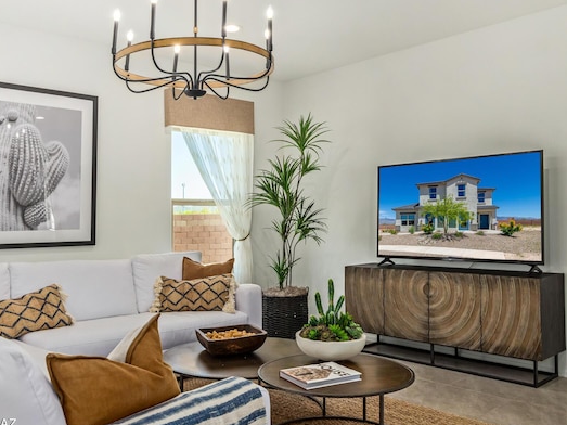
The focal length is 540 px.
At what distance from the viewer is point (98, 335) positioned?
3.33m

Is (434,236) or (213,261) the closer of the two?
(434,236)

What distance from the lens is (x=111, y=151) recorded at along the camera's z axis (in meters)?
4.59

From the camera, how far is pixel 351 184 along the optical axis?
5229 mm

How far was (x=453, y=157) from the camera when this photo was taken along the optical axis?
4.52 meters

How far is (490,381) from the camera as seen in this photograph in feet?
12.5

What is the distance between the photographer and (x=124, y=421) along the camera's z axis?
4.53 feet

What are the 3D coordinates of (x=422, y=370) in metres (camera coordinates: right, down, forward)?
(1.04, 1.18, 4.07)

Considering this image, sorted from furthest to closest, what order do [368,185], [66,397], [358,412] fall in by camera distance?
[368,185]
[358,412]
[66,397]

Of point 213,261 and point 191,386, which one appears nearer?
point 191,386

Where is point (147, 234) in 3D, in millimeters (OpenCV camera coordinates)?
(-1210, 198, 4795)

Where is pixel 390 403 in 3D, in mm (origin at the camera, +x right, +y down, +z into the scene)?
(645, 1152, 3270)

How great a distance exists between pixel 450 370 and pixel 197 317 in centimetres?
192

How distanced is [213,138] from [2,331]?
2736 mm

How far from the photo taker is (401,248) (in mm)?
4597

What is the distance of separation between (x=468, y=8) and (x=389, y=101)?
121 centimetres

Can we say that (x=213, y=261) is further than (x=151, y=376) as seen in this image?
Yes

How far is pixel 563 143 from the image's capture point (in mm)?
3931

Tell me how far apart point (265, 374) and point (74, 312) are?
5.92 ft

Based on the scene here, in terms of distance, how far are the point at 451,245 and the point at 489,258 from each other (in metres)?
0.31

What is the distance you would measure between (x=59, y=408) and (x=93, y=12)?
3.27 metres

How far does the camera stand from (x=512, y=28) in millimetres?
4164

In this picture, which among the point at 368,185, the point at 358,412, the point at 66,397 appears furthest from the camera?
the point at 368,185
